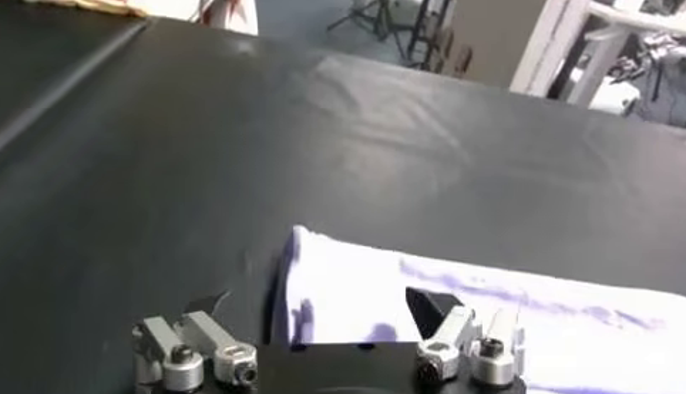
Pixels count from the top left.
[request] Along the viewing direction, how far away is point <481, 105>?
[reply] Maybe 55.1 centimetres.
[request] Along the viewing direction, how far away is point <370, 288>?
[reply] Maybe 26.7 centimetres.
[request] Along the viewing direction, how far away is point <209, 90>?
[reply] Maybe 43.2 centimetres.
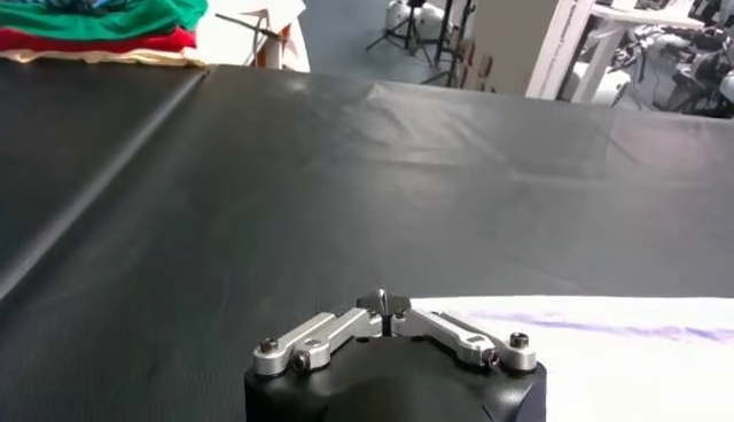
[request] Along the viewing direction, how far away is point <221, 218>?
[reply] Maybe 28.3 centimetres.
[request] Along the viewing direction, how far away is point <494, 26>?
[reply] Maybe 148.6 centimetres.
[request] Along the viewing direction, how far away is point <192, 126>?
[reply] Maybe 37.6 centimetres.
